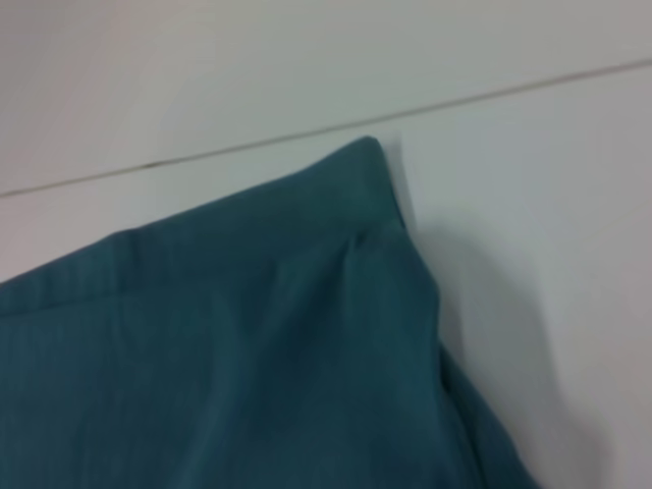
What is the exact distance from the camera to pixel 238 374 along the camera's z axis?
0.950 ft

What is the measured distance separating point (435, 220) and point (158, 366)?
0.16 meters

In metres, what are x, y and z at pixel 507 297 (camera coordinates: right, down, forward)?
(0.077, 0.022, 0.271)

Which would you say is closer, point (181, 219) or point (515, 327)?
point (515, 327)

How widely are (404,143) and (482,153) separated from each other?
1.65 inches

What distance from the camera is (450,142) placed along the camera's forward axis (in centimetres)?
32.0

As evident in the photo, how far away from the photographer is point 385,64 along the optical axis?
361 mm

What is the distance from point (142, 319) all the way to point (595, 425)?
221 mm

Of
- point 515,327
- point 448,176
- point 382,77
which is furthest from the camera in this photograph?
point 382,77

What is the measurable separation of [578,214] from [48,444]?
27.9 centimetres

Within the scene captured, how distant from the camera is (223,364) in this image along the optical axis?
0.30 meters

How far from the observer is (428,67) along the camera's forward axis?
1.143 feet

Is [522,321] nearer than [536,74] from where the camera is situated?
Yes

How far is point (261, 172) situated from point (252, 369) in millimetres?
120

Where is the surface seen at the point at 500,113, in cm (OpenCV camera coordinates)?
(8.7, -6.9, 31.8)

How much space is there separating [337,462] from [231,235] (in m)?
0.14

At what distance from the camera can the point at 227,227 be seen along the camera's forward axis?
336 mm

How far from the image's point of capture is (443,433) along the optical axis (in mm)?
250

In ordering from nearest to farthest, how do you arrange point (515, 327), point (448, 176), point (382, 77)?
1. point (515, 327)
2. point (448, 176)
3. point (382, 77)

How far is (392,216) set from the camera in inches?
12.07

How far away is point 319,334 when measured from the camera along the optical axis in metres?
0.29

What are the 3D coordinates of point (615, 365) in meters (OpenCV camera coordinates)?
(0.112, 0.046, 0.245)

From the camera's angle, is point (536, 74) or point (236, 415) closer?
point (236, 415)
